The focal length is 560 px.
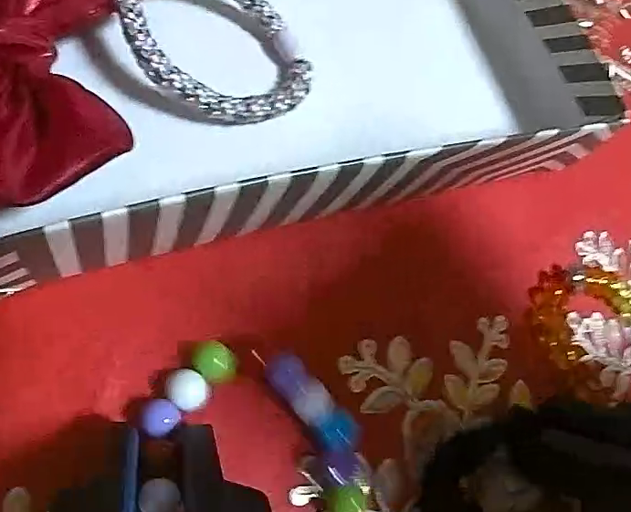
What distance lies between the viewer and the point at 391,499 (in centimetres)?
13.5

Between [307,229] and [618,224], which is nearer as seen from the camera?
[307,229]

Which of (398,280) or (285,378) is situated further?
(398,280)

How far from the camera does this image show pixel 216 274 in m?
0.140

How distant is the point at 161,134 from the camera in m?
0.145

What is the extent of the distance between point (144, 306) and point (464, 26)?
0.526 feet

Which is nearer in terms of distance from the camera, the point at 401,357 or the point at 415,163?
the point at 415,163

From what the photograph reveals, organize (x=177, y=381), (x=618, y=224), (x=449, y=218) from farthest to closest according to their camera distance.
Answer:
(x=618, y=224) → (x=449, y=218) → (x=177, y=381)

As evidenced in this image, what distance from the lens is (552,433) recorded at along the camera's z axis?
0.440 feet

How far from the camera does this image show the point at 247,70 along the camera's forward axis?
0.531ft

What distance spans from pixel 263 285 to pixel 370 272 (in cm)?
3.1

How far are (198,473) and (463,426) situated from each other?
0.267 feet

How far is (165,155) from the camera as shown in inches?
5.65

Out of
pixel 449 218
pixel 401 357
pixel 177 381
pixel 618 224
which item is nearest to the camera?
pixel 177 381

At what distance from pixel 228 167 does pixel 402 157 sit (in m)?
0.050

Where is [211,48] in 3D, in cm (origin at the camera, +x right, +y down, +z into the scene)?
(-2.8, -6.3, 16.1)

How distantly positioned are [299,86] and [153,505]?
11.8 cm

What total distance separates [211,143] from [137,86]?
0.090 feet

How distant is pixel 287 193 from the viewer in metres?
0.120

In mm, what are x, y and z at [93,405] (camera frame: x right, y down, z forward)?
(-50, 35, 119)

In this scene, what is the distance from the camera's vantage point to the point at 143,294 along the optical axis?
0.132 meters

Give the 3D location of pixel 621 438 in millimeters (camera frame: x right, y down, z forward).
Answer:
(82, 42, 125)

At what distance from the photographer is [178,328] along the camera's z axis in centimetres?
13.2
